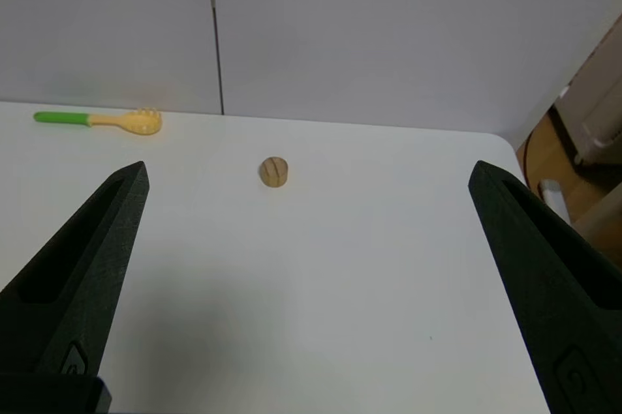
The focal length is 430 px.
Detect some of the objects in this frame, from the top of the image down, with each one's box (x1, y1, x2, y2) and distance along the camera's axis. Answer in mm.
- yellow green pasta spoon: [34, 108, 162, 135], 553 mm
- round wooden knob: [259, 156, 288, 188], 514 mm

